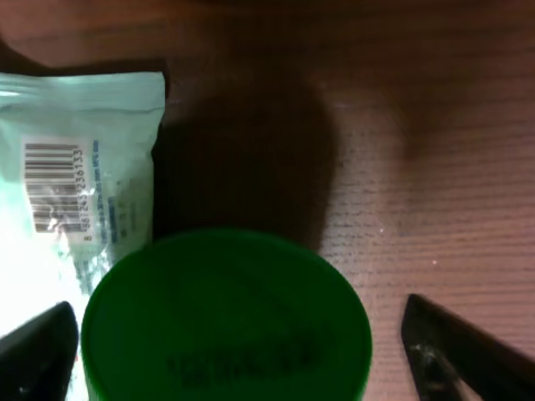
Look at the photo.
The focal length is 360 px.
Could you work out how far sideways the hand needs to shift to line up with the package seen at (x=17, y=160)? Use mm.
left 52

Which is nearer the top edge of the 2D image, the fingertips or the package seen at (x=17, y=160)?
the package seen at (x=17, y=160)

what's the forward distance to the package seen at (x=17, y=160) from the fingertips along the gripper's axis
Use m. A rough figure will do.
0.01

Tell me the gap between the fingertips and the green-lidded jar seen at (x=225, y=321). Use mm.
21

